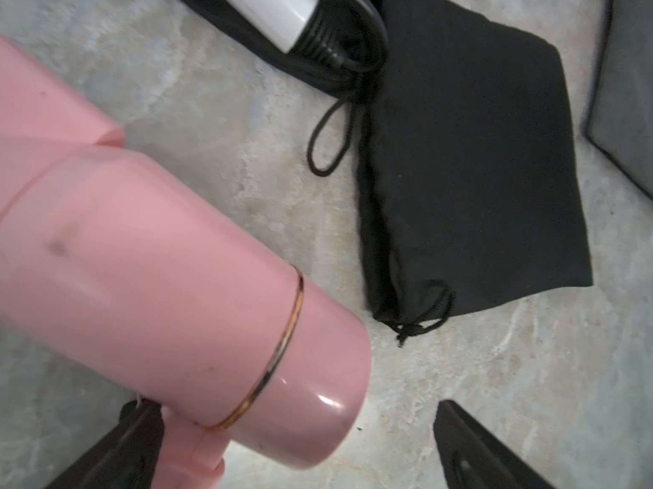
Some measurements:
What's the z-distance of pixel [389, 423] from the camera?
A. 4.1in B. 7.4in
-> B
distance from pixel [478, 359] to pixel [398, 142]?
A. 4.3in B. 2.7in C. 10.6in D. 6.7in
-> D
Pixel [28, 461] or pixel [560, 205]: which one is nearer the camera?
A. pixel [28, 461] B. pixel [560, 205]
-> A
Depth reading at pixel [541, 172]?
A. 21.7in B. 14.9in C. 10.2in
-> C
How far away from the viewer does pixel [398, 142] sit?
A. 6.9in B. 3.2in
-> A
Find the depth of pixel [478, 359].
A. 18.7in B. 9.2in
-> B
